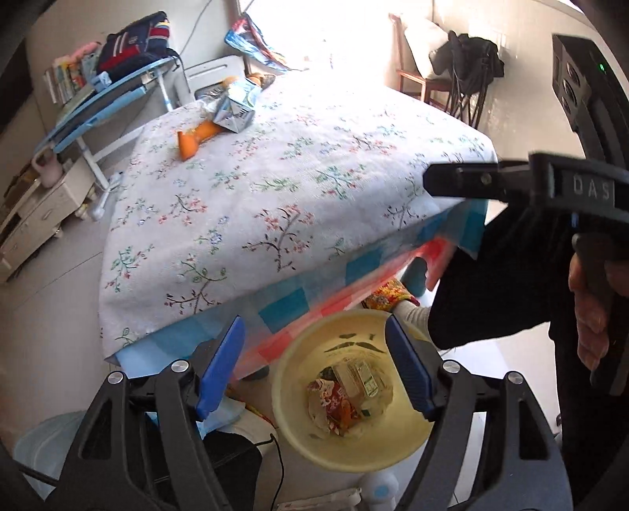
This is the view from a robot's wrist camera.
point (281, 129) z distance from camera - 278 millimeters
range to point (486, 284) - 277 millimeters
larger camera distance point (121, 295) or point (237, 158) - Point (237, 158)
